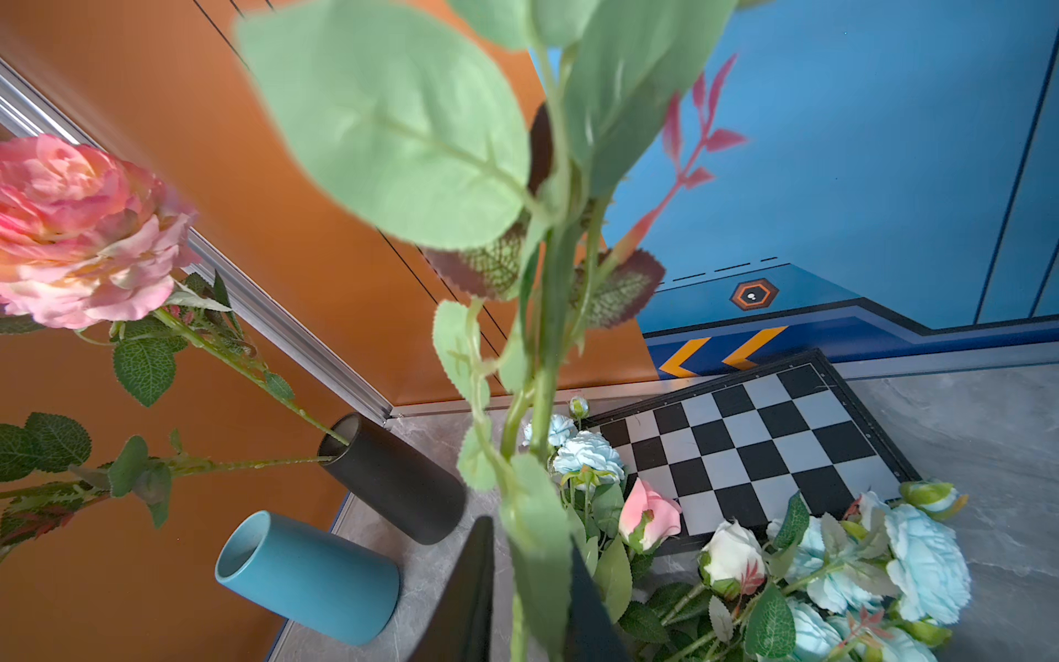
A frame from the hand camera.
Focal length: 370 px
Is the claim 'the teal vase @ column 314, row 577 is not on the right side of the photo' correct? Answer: Yes
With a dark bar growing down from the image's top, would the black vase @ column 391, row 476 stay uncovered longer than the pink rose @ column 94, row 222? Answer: Yes
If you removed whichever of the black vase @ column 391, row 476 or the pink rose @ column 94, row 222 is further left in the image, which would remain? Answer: The black vase
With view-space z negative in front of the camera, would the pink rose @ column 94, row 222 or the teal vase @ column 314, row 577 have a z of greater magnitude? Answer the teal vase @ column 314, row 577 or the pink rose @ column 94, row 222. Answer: The teal vase
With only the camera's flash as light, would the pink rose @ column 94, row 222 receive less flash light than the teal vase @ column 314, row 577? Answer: No
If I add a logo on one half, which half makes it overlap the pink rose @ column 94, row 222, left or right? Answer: Left
